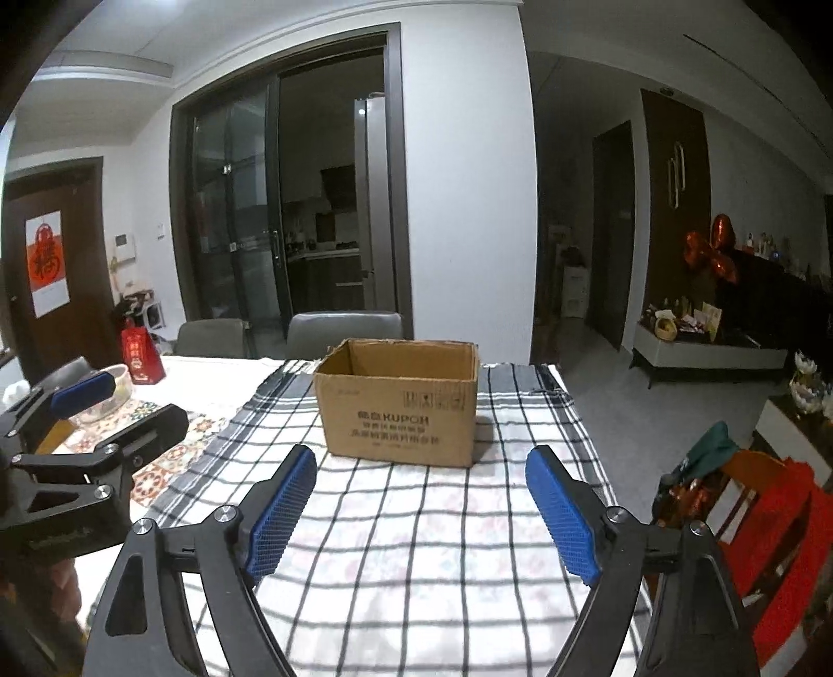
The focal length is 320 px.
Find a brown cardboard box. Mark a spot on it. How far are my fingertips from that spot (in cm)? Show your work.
Where the fingertips would meet: pixel (424, 447), depth ≈ 12.9 cm
Brown cardboard box: pixel (391, 400), depth ≈ 43.3 cm
Ahead = object depth - fingertip depth = 43.3 - 12.9 = 30.4 cm
Right of the fingertips ≈ -4.1 cm
Down from the fingertips ≈ 2.0 cm
Straight-line distance = √(ahead² + right² + down²) = √(30.4² + (-4.1)² + 2.0²) = 30.7 cm
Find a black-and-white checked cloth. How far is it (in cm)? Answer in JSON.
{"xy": [409, 569], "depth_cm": 31.3}
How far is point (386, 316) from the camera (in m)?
0.871
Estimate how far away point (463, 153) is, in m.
1.209
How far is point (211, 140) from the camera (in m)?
1.335
